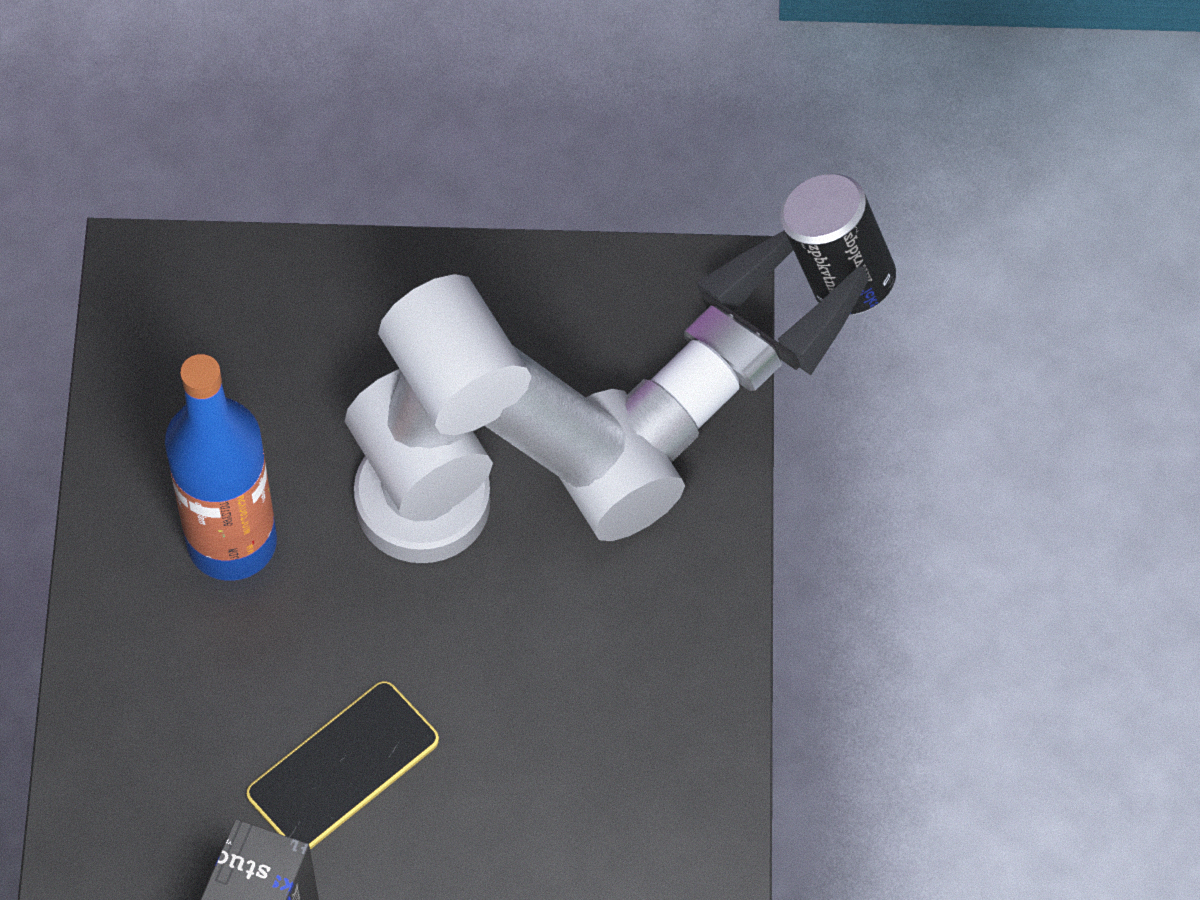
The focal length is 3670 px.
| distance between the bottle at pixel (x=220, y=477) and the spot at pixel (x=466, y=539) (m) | 0.26 |
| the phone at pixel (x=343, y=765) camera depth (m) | 2.98 |
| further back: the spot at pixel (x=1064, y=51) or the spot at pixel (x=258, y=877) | spot at pixel (x=1064, y=51) |
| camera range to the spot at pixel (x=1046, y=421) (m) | 3.93 |
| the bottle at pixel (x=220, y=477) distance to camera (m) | 2.90 |
